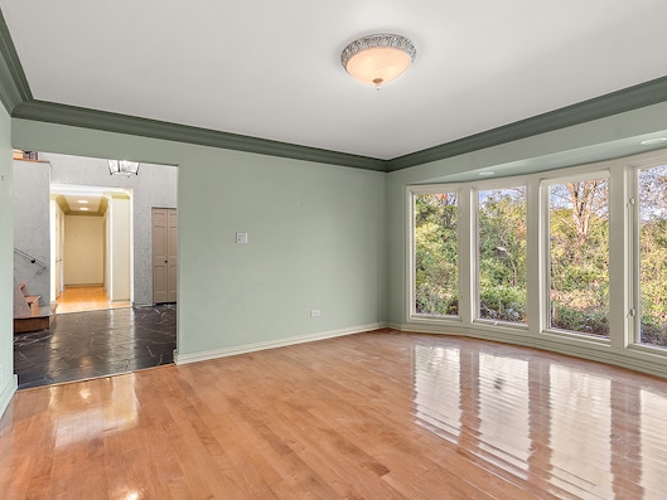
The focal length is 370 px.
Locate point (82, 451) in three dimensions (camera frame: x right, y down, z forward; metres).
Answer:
(-1.61, 1.29, 2.30)

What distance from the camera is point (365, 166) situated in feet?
18.4

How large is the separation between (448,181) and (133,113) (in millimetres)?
4102

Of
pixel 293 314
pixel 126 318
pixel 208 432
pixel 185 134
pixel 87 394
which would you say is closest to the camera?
pixel 208 432

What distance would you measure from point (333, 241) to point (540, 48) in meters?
3.40

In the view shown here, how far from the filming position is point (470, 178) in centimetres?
516

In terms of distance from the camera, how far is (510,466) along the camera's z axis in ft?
7.03

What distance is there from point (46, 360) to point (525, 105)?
580cm

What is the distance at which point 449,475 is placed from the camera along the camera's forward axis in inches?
81.2

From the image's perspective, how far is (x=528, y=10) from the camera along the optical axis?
6.94ft

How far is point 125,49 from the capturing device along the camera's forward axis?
8.11 feet

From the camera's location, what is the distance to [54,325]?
590 cm

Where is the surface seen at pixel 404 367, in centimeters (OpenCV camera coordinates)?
(76, 126, 394)

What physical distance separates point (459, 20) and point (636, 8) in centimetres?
96

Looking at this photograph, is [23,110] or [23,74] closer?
[23,74]

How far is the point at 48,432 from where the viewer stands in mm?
2529

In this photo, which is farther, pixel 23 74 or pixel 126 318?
pixel 126 318

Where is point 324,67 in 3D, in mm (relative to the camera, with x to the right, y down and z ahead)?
(-69, -1369, 2745)

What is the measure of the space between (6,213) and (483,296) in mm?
5480

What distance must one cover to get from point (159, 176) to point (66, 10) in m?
6.67

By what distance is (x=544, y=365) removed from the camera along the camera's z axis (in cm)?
400

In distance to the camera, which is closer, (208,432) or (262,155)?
(208,432)

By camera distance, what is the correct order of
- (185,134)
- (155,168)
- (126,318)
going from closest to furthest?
1. (185,134)
2. (126,318)
3. (155,168)
